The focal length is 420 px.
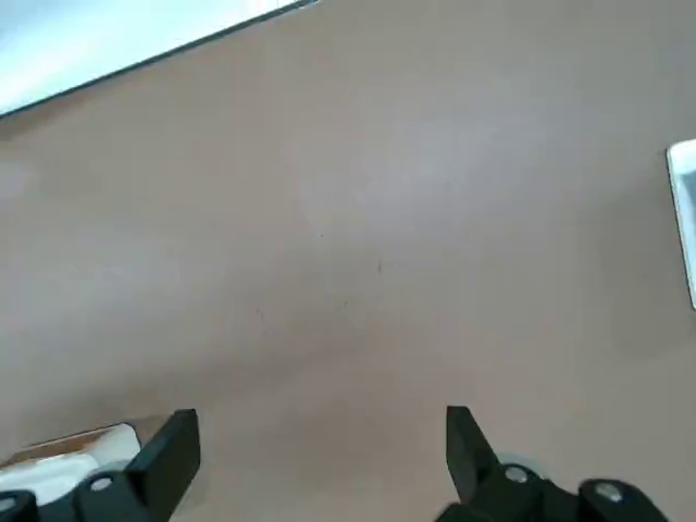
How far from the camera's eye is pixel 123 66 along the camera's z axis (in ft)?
1.939

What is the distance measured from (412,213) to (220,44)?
0.358 metres

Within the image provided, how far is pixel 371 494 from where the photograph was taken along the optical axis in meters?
0.645

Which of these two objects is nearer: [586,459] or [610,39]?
[610,39]

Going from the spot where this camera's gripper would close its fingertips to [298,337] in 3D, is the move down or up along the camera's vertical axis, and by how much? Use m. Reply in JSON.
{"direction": "down", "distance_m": 0.056}

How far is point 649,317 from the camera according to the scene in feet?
1.935

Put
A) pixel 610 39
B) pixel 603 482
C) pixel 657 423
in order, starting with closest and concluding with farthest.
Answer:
pixel 603 482 < pixel 610 39 < pixel 657 423

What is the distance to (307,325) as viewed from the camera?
24.46 inches

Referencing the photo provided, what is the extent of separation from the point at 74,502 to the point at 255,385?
1.863ft

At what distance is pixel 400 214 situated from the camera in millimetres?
595

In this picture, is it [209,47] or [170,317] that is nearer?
[209,47]

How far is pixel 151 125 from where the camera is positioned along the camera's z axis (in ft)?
1.974

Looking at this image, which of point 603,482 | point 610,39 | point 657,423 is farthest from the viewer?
point 657,423

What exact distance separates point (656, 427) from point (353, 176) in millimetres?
569

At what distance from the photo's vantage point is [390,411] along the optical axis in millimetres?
628

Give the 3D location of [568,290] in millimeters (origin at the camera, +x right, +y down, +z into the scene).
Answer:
(309, 40, 593)

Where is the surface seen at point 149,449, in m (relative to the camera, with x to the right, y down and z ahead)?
(-0.053, 0.050, 0.112)

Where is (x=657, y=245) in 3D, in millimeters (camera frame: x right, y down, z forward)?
(426, -24, 578)

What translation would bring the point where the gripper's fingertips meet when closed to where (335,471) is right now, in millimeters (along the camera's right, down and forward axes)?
(-13, 266, 489)

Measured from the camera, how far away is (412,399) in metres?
0.625

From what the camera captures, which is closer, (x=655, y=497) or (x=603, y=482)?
(x=603, y=482)

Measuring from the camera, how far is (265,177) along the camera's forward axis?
1.971ft

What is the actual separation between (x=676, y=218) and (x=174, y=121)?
713 mm

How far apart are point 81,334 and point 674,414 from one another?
0.891 m

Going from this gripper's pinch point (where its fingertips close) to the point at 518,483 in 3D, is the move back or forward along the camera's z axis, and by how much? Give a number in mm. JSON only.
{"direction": "back", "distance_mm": 64}

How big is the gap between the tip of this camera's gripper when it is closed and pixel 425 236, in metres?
0.465

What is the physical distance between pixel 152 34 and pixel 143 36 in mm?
14
